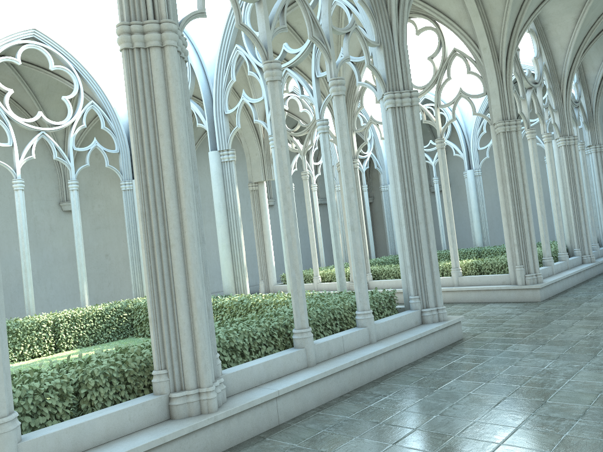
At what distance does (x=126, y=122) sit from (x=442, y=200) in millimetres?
17276

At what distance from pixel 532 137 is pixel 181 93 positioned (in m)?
10.8

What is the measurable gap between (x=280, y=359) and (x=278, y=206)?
4982 mm

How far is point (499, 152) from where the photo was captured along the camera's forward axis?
473 inches

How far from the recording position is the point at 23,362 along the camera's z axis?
10573mm

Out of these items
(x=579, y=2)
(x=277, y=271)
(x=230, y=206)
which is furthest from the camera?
(x=277, y=271)

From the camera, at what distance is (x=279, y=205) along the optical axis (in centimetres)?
1046

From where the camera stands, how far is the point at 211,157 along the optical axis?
11416 mm

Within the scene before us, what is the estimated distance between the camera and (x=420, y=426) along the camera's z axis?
4.83m

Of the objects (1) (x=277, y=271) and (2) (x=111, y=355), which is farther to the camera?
(1) (x=277, y=271)

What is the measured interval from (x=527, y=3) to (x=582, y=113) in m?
7.43

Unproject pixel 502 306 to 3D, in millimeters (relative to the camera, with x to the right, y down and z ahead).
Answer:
(4301, 1737, 11203)

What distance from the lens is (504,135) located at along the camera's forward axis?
11.7m

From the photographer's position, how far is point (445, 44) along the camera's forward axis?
12.9 m

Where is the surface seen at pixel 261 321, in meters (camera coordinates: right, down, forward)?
(-0.51, 1.22, 6.65)

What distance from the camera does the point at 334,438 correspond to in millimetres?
4798

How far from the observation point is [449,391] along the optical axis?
5.80 metres

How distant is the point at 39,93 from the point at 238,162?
8.80m

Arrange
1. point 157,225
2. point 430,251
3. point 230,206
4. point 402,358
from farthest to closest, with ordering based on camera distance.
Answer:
point 230,206
point 430,251
point 402,358
point 157,225

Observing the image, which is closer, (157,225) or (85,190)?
(157,225)

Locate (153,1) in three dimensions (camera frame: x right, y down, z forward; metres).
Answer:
(-1.44, -2.18, 5.07)

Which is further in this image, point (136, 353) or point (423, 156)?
point (423, 156)

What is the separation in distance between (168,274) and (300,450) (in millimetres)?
1981
